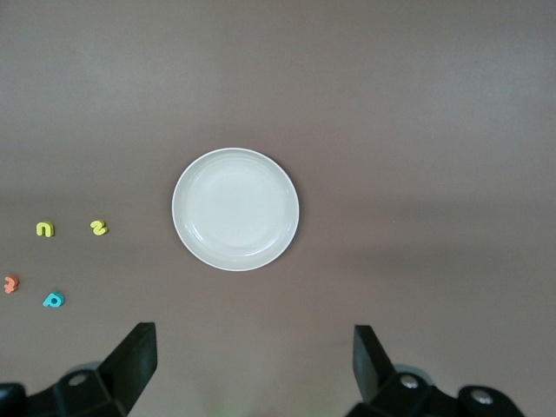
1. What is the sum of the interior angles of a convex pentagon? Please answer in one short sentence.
The interior angles of a convex pentagon sum to 540 degrees.
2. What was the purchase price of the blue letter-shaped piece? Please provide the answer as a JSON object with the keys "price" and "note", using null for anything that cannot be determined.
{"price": null, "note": "The price cannot be determined from the photo."}
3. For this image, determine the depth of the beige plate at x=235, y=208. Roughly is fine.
approximately 21 inches
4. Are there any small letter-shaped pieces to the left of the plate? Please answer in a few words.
Yes, there are.
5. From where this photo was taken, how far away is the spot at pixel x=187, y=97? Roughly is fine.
approximately 20 inches
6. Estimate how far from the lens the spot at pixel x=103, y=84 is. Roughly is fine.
approximately 20 inches
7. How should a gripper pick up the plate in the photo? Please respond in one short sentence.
It should grasp the plate gently by its rim and keep it level.
